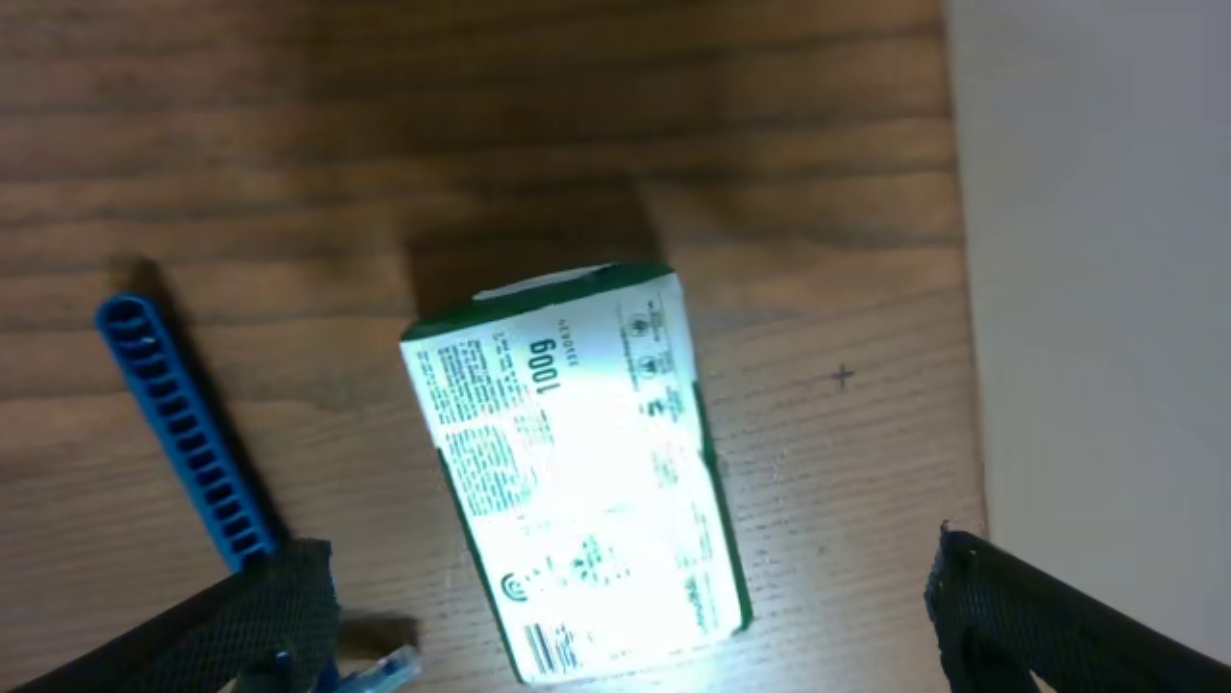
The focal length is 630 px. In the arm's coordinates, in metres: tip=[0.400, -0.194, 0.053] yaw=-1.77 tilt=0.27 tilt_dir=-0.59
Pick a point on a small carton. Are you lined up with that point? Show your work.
Small carton: at (576, 472)
Spot straight below the gripper: (598, 480)
Gap right in the picture ≈ -0.005 m
Gap up in the picture ≈ 0.002 m
Picture right, in the arm's axes = (cos(yaw), sin(yaw)) = (cos(-1.77), sin(-1.77)) = (-0.198, -0.980)
Picture up, in the arm's axes = (-sin(yaw), cos(yaw)) = (0.980, -0.198)
Move = gap right * picture right + gap up * picture up = -0.005 * (-0.198, -0.980) + 0.002 * (0.980, -0.198) = (0.003, 0.005) m
New position = tip + move = (0.400, -0.194) + (0.003, 0.005) = (0.403, -0.189) m
Distance to move = sqrt(0.003^2 + 0.005^2) = 0.006 m
Lined up (within 0.02 m)? 0.006 < 0.02, so yes
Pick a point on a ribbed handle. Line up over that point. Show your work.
Ribbed handle: at (183, 428)
Spot straight below the gripper: (598, 480)
Gap right in the picture ≈ -0.092 m
Gap up in the picture ≈ 0.006 m
Picture right, in the arm's axes = (cos(yaw), sin(yaw)) = (cos(-1.77), sin(-1.77)) = (-0.198, -0.980)
Picture up, in the arm's axes = (-sin(yaw), cos(yaw)) = (0.980, -0.198)
Move = gap right * picture right + gap up * picture up = -0.092 * (-0.198, -0.980) + 0.006 * (0.980, -0.198) = (0.024, 0.089) m
New position = tip + move = (0.400, -0.194) + (0.024, 0.089) = (0.424, -0.105) m
Distance to move = sqrt(0.024^2 + 0.089^2) = 0.092 m
Lined up before moving (within 0.02 m)? 0.092 >= 0.02, so no
